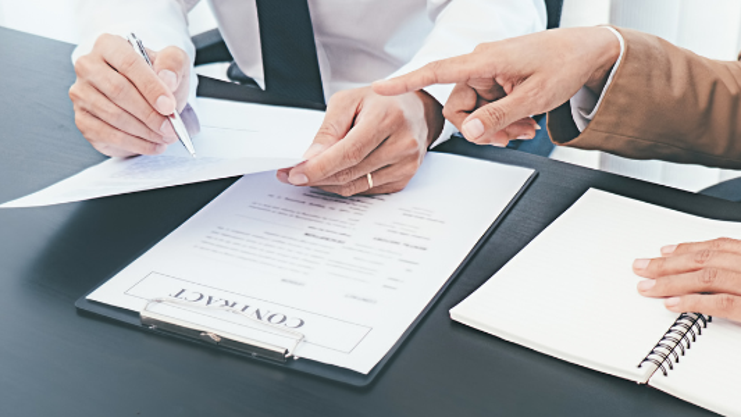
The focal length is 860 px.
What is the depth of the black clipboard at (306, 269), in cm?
70.2
